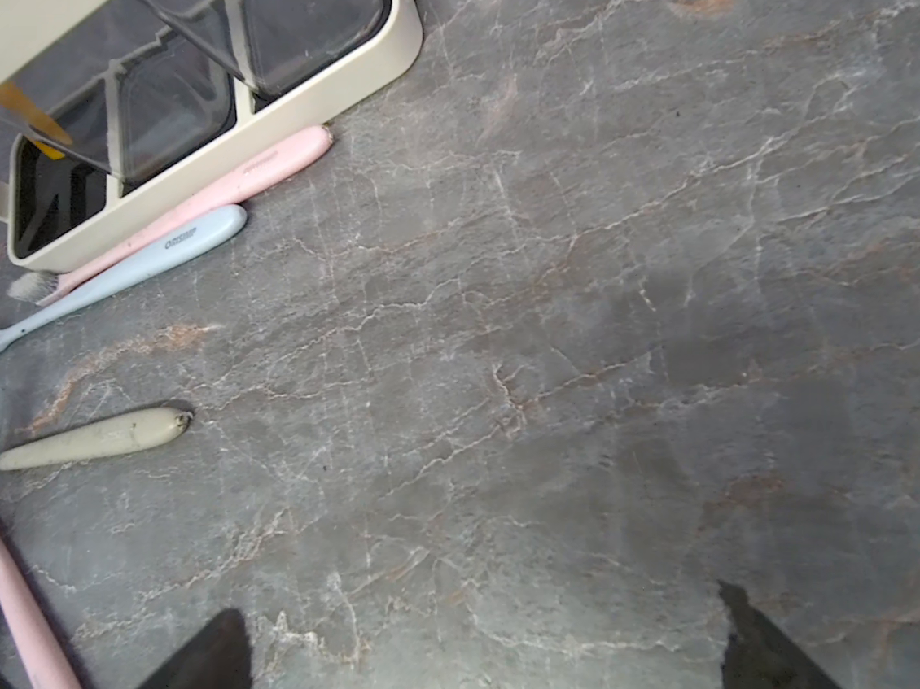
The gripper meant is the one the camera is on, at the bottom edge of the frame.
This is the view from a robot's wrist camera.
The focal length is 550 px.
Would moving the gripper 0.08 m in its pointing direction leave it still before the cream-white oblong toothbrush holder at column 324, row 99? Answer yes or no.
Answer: Yes.
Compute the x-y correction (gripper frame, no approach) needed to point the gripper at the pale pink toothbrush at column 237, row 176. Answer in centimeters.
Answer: Move the gripper 10.9 cm left and 3.9 cm up.
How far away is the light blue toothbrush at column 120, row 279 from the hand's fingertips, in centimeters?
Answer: 24.5 cm, roughly.
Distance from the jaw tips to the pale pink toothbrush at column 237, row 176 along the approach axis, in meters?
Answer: 0.179 m along the approach axis.
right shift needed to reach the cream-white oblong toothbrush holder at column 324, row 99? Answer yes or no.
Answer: No.
